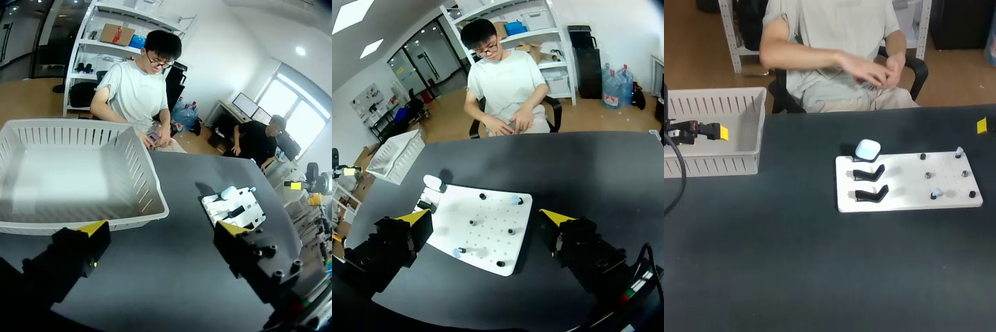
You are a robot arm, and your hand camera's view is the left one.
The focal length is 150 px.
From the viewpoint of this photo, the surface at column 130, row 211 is 10.7 inches away.
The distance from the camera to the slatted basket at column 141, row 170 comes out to 11.5 inches.
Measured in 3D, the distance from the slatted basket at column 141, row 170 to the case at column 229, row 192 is 9.7 inches.
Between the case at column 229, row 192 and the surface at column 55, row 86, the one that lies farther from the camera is the surface at column 55, row 86.
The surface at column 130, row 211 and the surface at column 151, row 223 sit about 1.8 inches from each other.
